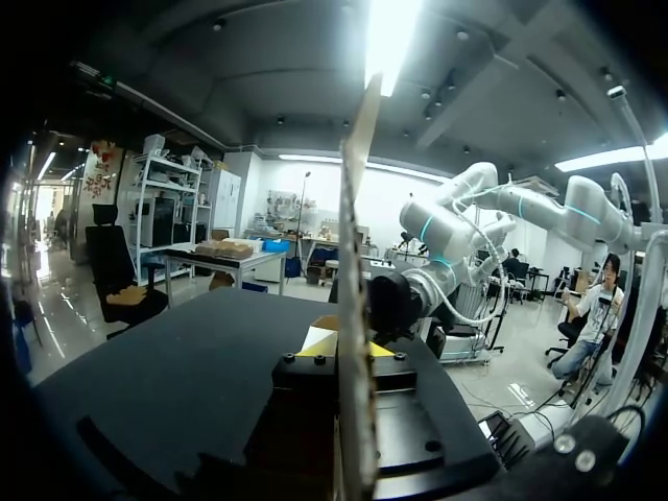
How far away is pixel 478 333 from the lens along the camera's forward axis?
59.97 inches

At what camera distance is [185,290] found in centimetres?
236.8

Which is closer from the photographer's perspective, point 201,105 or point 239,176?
point 201,105

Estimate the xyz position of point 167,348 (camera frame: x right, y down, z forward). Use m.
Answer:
(-0.354, 0.181, 0.306)

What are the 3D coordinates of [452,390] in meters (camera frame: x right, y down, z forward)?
(0.200, 0.245, 0.315)

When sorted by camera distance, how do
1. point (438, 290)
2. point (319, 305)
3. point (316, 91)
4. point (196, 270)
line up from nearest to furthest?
point (438, 290)
point (319, 305)
point (316, 91)
point (196, 270)

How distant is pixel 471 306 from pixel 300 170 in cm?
441.3

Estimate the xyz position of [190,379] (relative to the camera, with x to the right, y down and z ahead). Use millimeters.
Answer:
(-253, 200, 254)

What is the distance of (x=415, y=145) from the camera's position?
12.813 feet

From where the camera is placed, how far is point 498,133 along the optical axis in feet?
9.072

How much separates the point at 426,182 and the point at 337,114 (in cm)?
258.8

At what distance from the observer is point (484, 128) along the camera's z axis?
283.9 centimetres

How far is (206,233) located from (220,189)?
2.695 feet

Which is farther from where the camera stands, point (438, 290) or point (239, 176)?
point (239, 176)

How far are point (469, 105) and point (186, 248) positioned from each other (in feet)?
11.476

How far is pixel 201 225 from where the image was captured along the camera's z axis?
3.116 metres

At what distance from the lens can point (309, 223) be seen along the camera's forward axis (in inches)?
186.77

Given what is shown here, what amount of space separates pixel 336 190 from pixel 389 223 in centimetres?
140.0

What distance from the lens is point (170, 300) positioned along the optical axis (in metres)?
1.316

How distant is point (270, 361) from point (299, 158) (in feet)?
15.935

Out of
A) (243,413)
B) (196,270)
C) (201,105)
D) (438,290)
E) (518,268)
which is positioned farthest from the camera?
(518,268)

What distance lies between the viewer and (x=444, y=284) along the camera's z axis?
0.450m

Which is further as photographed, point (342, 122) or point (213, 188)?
point (342, 122)
